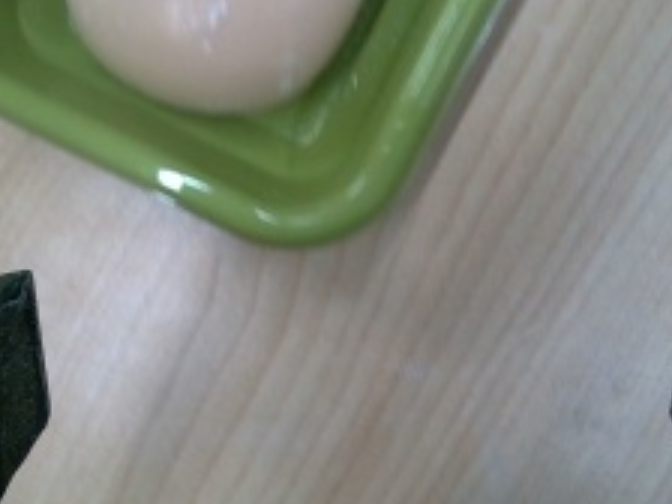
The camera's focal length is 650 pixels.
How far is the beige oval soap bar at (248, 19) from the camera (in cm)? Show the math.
True span: about 4.8 cm
Edges: (73, 19), (352, 19)
Span in the image = 352 - 73 = 279 px
Depth = focal length * true span / span in the image = 650 * 4.8 / 279 = 11.2 cm
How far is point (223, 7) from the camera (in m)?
0.10
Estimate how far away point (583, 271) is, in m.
0.14
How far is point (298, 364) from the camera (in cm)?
15.9
